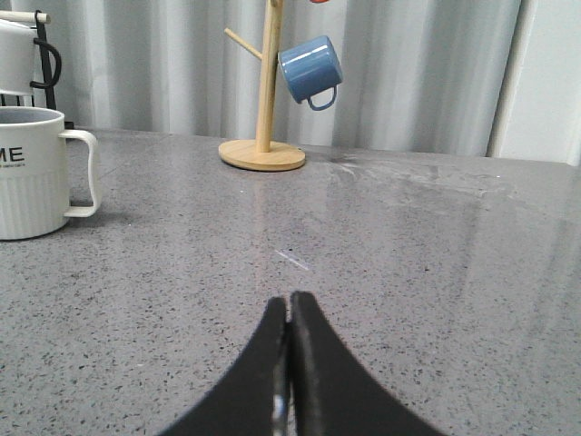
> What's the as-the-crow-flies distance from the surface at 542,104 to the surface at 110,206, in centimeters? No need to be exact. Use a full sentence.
Measured in 3D, the distance from the surface at 542,104 to the surface at 110,206 is 68 centimeters.
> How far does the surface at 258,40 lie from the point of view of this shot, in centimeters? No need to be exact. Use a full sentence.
Measured from the camera, the surface at 258,40 is 73 centimeters away.
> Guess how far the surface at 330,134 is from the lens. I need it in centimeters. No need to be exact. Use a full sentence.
Looking through the camera, the surface at 330,134 is about 80 centimeters away.
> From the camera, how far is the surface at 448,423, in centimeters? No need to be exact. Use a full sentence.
The camera is separated from the surface at 448,423 by 22 centimeters.
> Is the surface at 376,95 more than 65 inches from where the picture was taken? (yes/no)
No.
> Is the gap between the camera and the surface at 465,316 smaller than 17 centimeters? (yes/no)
No.
